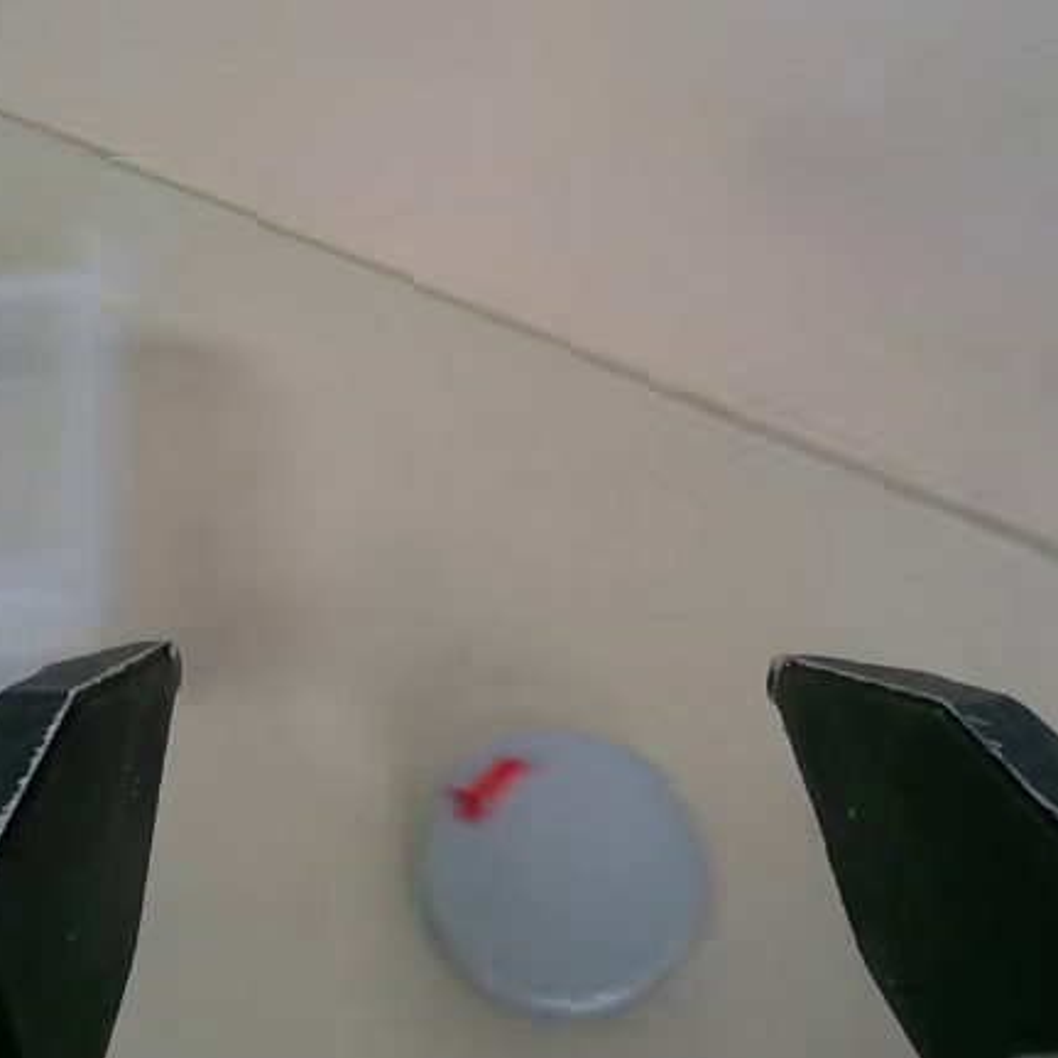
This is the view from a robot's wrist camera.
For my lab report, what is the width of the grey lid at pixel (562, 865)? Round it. About 5 centimetres.
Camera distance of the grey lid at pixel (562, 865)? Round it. About 16 centimetres.
